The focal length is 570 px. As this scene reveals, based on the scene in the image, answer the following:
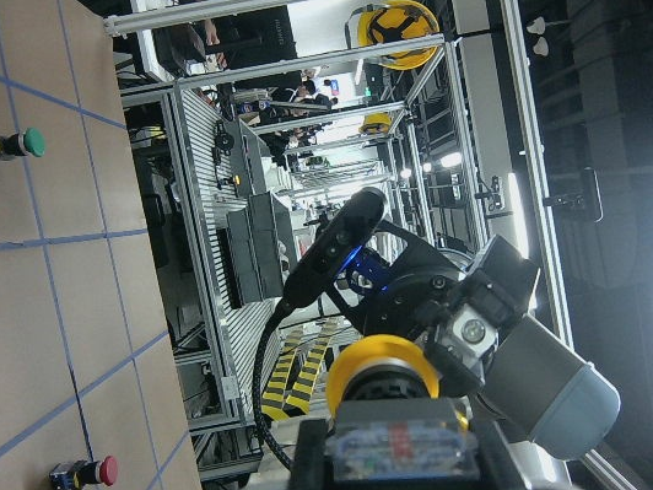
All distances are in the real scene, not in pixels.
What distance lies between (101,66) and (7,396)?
0.733m

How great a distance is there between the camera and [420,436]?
0.416 ft

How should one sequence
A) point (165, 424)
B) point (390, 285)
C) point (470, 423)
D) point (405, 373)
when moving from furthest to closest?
point (165, 424) > point (390, 285) > point (405, 373) > point (470, 423)

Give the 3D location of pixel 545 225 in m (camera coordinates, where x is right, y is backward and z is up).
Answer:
(0.527, -1.356, 0.047)

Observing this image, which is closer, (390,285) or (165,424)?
(390,285)

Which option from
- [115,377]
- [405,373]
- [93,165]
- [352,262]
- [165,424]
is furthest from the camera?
[165,424]

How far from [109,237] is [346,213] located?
0.825 metres

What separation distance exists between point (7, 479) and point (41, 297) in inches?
9.43

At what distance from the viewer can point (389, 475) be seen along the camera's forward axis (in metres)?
0.117

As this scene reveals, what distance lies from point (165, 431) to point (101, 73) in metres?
0.723

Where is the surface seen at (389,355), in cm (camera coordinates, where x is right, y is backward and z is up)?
(2.1, -19.2, -3.7)

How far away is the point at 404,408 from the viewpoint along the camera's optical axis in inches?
5.45

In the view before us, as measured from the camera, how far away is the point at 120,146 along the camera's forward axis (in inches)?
47.29

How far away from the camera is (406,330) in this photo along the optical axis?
0.959 ft

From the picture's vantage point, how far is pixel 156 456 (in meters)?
1.078

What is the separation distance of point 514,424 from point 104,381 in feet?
2.300

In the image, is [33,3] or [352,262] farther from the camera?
[33,3]

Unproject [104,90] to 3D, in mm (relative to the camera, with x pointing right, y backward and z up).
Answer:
(-445, -1181, 311)

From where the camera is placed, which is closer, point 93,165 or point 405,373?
point 405,373

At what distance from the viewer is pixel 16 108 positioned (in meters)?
0.837

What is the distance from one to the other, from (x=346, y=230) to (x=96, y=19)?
110.2cm

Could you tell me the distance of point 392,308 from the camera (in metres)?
0.307

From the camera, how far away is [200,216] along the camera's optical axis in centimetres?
172.8
